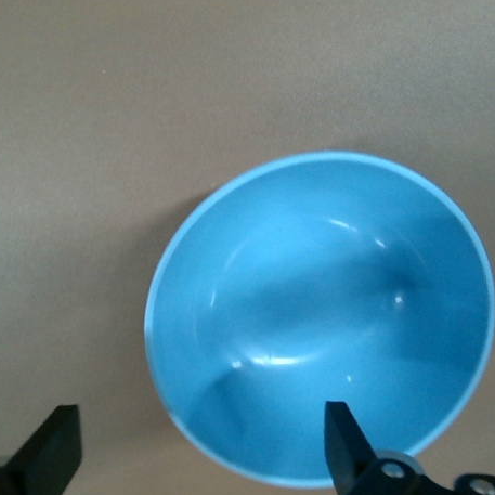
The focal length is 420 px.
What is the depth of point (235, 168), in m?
0.196
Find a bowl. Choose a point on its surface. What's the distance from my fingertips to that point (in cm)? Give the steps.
Where the fingertips would meet: pixel (204, 412), depth: about 16.4 cm
Bowl: pixel (329, 276), depth: about 19.9 cm
Ahead = object depth - fingertip depth = 19.9 - 16.4 = 3.5 cm
Right of the fingertips: about 5.7 cm
Down from the fingertips: about -5.1 cm
Straight-line distance = sqrt(ahead^2 + right^2 + down^2) = sqrt(3.5^2 + 5.7^2 + (-5.1)^2) = 8.4 cm
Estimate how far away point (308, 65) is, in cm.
18.9
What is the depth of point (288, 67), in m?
0.189
